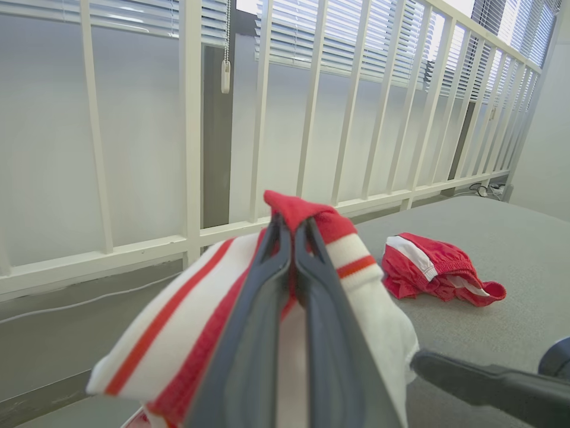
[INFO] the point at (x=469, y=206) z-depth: 98 cm
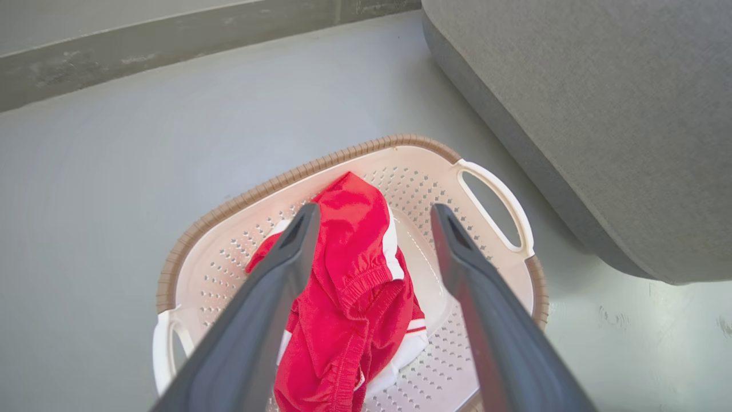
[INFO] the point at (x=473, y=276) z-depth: 7 cm
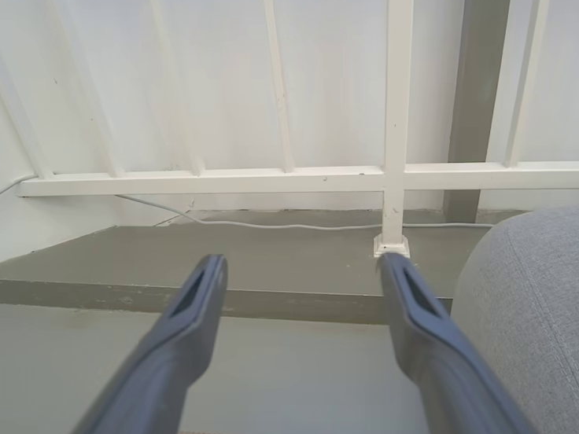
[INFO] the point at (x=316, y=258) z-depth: 81 cm
